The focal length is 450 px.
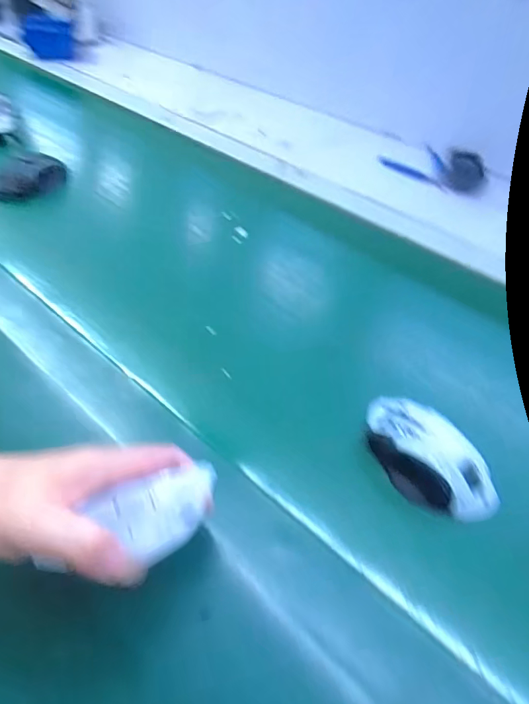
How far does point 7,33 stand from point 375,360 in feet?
3.777

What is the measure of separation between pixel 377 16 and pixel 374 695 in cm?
152.5

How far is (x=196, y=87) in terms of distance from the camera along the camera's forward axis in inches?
39.05

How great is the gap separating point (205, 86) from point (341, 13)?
1.759ft

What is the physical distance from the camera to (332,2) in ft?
3.937

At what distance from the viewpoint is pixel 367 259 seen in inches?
28.32

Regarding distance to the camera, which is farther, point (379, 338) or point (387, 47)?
point (387, 47)

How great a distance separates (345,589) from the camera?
0.313 meters

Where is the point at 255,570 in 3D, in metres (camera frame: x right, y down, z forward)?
(-0.006, 0.154, 0.316)

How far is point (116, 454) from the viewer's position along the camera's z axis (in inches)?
10.82

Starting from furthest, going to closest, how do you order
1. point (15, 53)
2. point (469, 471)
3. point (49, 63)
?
point (15, 53) > point (49, 63) > point (469, 471)

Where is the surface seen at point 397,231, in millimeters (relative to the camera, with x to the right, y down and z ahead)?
(191, -174, 647)

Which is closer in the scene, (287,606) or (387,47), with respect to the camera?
(287,606)

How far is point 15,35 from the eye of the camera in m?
1.044

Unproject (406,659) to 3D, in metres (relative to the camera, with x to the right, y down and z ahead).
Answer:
(0.091, 0.196, 0.286)

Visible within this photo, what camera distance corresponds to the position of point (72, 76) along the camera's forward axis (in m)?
0.944

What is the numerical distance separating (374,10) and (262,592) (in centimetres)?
147.7

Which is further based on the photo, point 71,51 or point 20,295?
point 71,51

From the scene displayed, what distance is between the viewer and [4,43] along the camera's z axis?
3.474ft

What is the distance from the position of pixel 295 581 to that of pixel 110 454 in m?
0.158

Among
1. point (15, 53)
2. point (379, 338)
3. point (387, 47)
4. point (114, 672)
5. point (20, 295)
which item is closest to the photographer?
point (114, 672)

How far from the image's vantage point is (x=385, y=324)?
0.795m

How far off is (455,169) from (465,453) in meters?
0.557
